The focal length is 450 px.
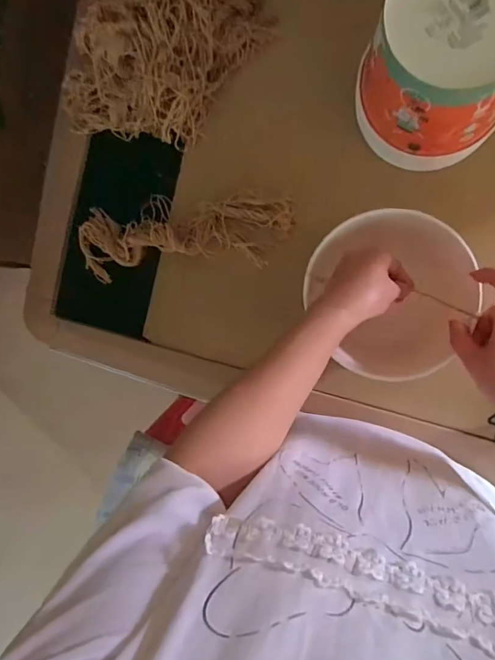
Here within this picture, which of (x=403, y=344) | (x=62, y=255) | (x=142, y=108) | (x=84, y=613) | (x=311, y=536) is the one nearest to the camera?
(x=84, y=613)

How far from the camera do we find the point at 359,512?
12.59 inches

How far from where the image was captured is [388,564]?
0.897 feet

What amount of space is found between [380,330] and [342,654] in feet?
1.063

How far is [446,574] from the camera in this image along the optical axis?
0.274m

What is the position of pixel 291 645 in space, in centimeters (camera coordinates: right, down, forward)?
(2.1, 15.2, 22.3)

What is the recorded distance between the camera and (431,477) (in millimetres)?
384

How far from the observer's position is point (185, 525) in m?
0.316

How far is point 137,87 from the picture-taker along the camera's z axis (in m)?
0.532

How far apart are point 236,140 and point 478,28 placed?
29.7 cm

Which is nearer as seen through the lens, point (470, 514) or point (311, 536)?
point (311, 536)

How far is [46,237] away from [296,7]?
431mm

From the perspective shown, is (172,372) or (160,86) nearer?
(160,86)

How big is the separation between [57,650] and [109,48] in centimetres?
55.7

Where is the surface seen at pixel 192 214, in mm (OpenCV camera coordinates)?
(-68, -147, 573)

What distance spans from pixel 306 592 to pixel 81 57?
630mm

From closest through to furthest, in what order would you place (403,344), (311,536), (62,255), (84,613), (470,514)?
(84,613)
(311,536)
(470,514)
(403,344)
(62,255)

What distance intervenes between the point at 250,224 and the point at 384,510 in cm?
37.1

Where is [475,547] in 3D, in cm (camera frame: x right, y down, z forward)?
(15.2, 14.4, 30.0)

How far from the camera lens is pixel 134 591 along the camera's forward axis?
25.9 centimetres

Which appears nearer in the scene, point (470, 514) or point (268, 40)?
point (470, 514)

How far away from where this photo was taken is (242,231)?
0.574 meters

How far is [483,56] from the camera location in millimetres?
359
